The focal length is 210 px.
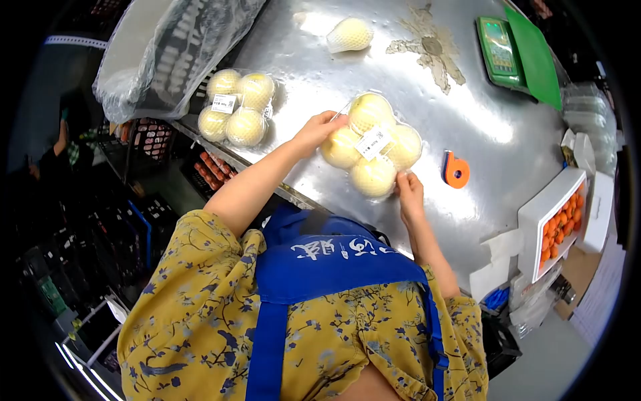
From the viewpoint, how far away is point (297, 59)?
1.417 feet

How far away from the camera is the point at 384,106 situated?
36.4cm

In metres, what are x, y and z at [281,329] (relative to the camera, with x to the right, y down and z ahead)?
(-0.029, 0.108, 0.144)

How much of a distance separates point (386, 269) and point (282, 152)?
0.249 meters

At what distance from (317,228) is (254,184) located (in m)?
0.133

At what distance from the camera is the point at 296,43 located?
42.2cm

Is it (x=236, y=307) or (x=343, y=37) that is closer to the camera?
(x=236, y=307)

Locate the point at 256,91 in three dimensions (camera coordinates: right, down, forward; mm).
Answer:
(-131, -232, 387)

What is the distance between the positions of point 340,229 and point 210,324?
0.268 metres

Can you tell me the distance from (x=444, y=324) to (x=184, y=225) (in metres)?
0.360

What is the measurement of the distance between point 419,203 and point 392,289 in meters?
0.219

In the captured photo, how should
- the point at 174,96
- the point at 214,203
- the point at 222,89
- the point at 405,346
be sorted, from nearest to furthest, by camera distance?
the point at 405,346 < the point at 214,203 < the point at 174,96 < the point at 222,89

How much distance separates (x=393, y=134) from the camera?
1.187 ft

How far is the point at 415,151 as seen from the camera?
0.371m

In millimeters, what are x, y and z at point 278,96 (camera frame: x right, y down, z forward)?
(-97, -256, 463)

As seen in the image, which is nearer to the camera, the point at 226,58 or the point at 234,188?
the point at 234,188

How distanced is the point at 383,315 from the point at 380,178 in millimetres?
275

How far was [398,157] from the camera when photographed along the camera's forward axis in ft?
1.218

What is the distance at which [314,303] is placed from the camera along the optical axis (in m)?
0.168

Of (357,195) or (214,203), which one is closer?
(214,203)

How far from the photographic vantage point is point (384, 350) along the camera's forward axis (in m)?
0.157

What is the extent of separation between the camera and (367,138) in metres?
0.368

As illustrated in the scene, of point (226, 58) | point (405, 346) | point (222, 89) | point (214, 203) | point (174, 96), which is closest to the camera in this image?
point (405, 346)
